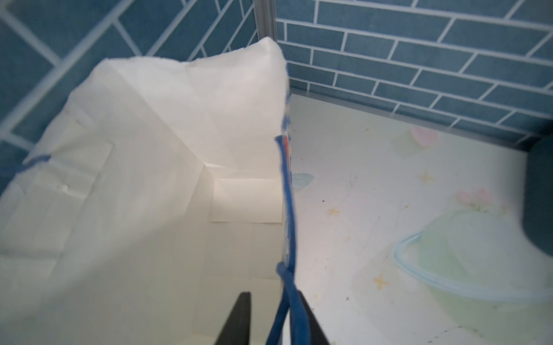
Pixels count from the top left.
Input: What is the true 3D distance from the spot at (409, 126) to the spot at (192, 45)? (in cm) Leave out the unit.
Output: 46.8
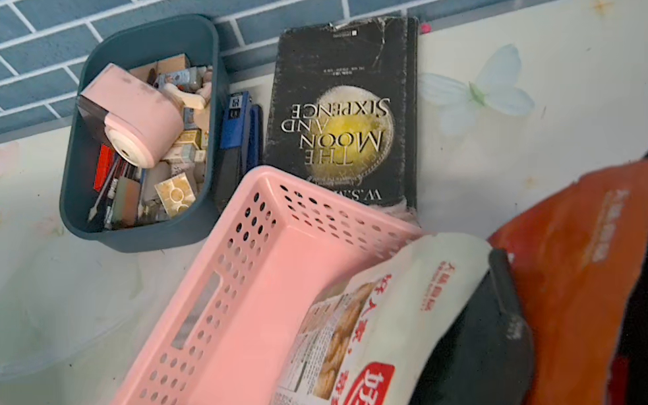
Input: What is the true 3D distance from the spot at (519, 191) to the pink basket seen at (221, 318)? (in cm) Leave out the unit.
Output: 29.7
